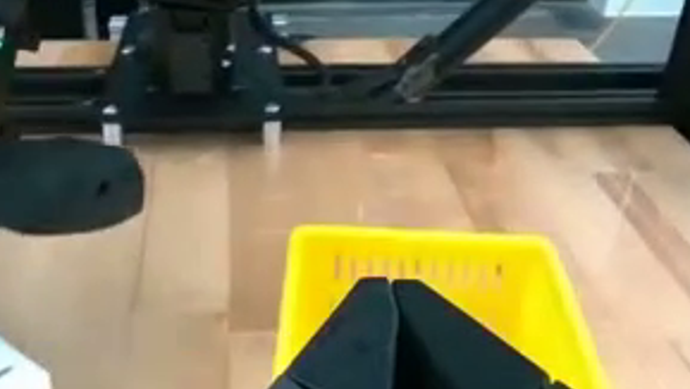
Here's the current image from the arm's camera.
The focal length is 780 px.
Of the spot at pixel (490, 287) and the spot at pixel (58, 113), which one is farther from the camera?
the spot at pixel (58, 113)
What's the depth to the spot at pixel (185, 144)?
0.516 meters
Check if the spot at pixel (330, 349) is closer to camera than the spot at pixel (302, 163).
yes
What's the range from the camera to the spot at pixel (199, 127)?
0.523 meters
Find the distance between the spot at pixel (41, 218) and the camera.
0.273 meters
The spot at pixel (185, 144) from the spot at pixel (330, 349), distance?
0.450 meters
